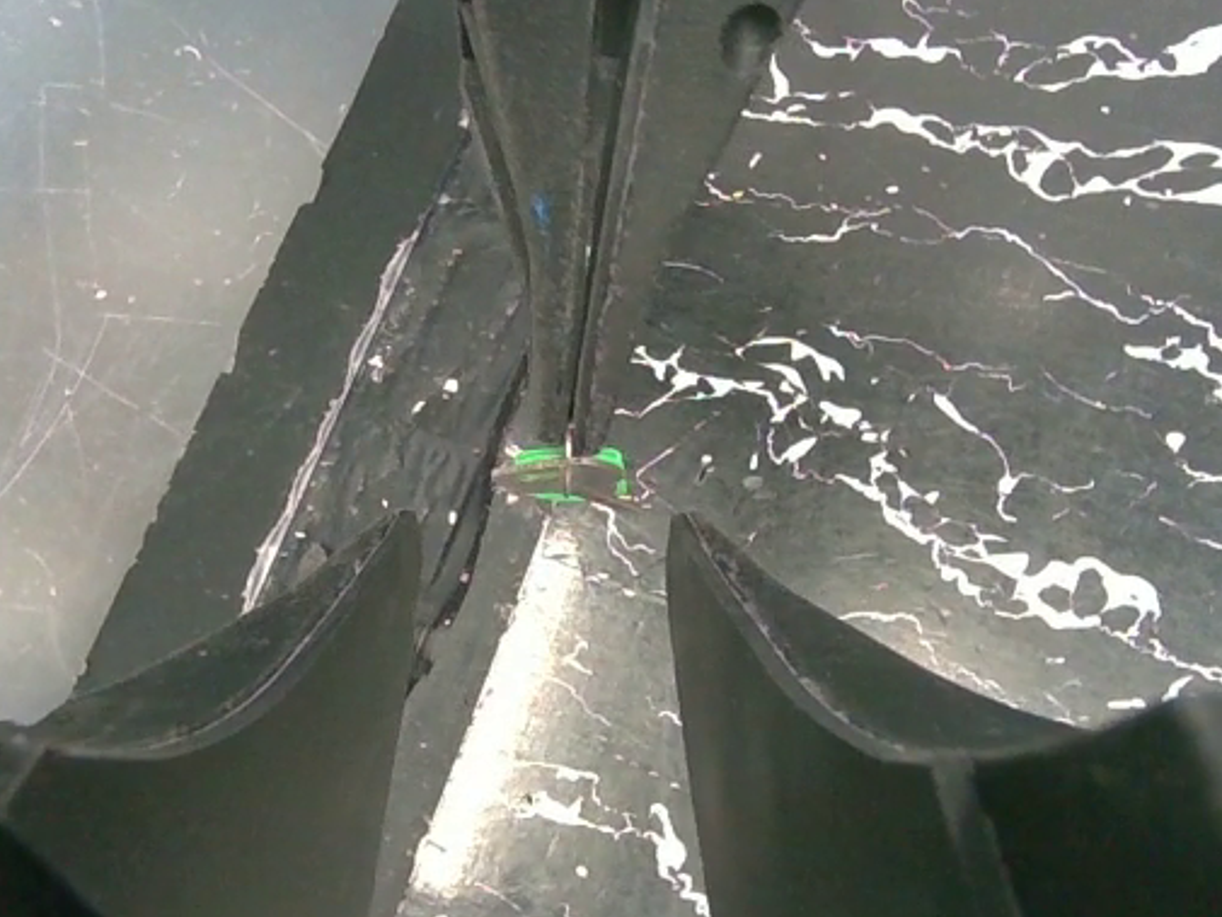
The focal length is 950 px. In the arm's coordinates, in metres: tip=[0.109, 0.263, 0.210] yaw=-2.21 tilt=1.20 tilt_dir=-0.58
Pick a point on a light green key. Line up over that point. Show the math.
Light green key: at (567, 470)
Going straight down, the gripper lands at: (629, 647)
Offset right in the picture ≈ 0.001 m
Offset up in the picture ≈ 0.017 m
Picture right, in the arm's axes = (cos(yaw), sin(yaw)) = (cos(-2.21), sin(-2.21)) = (-0.597, -0.803)
Picture up, in the arm's axes = (-sin(yaw), cos(yaw)) = (0.803, -0.597)
Move = offset right × picture right + offset up × picture up = 0.001 × (-0.597, -0.803) + 0.017 × (0.803, -0.597) = (0.013, -0.011) m
Target = tip + move = (0.109, 0.263) + (0.013, -0.011) = (0.122, 0.252) m
Distance to move = √(0.013² + (-0.011)²) = 0.017 m
Lined up before moving (within 0.02 m)? 0.017 < 0.02, so yes
